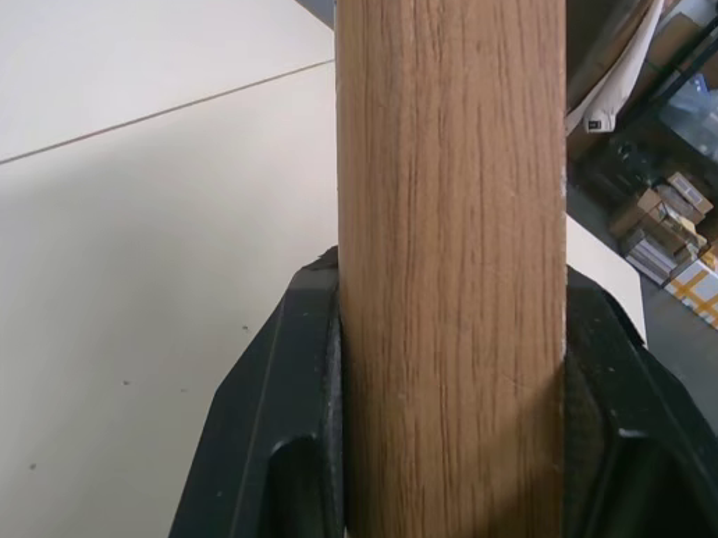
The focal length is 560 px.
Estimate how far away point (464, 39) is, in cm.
6.8
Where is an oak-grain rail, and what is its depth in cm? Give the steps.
Pixel: (452, 220)
Edge pixels: (338, 218), (565, 218)
Span in pixels = 565 - 338 = 227 px
Actual span ≈ 2.9 cm
Distance = focal length × actual span / span in pixels = 560 × 2.9 / 227 = 7.2 cm
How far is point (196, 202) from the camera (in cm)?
29.3
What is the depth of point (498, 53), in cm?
6.9
